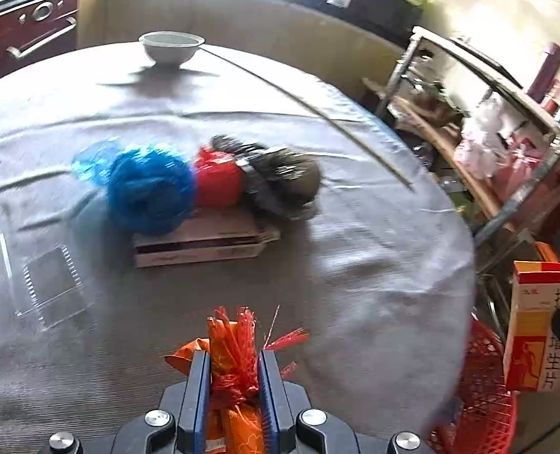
closer to camera: the dark bag at (281, 175) or the long thin stick at (311, 107)? Reply in plain English. Answer: The dark bag.
Please report the distance between the lens and the flat cardboard box at (203, 239). No need to be exact. Reply in plain English. Answer: Depth: 24 cm.
Which object, the white bowl at (171, 47) or the red bag at (218, 178), has more distance to the camera? Reply in plain English. Answer: I'd go with the white bowl.
